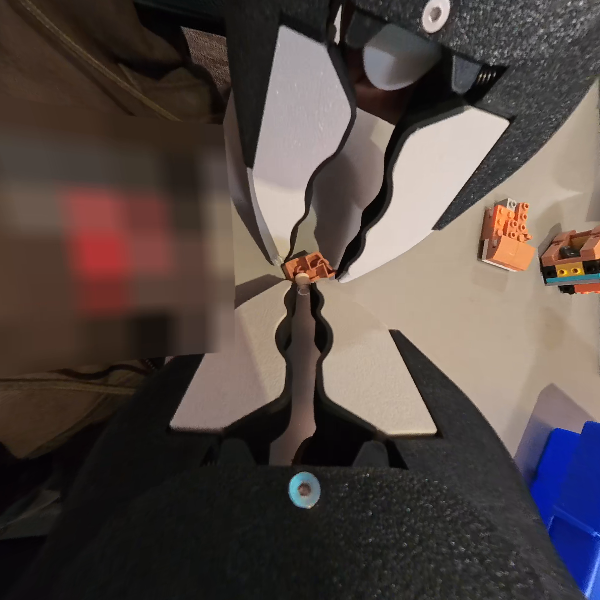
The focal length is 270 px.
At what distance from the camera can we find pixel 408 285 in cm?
17.8

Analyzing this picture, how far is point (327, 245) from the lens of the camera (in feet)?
0.533

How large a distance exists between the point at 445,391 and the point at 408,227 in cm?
6.5

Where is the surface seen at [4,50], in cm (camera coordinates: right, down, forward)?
(-12.2, -10.4, 11.5)

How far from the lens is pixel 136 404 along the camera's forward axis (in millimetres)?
70

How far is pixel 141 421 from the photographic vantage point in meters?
0.066

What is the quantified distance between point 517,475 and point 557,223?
0.253 meters

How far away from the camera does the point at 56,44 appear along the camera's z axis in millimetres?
131

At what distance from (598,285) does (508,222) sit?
0.279ft

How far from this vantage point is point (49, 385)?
138 millimetres

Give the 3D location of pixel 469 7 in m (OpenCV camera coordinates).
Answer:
(0.038, -0.066, 0.060)

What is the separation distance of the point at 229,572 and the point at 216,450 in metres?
0.024

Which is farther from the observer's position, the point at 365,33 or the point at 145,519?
the point at 365,33

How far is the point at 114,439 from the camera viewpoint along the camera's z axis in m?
0.062

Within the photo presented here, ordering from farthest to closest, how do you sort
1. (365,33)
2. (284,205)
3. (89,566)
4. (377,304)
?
(377,304)
(284,205)
(365,33)
(89,566)

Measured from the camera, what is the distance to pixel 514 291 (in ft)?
0.666

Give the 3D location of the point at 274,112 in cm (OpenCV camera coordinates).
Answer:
(-0.8, -5.9, 8.5)

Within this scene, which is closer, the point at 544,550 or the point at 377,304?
the point at 544,550

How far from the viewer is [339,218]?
165mm

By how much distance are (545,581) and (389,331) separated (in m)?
0.063

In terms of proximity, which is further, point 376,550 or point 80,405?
point 80,405

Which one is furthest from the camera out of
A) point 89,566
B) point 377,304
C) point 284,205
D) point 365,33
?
point 377,304

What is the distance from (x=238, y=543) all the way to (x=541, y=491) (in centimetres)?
25.0
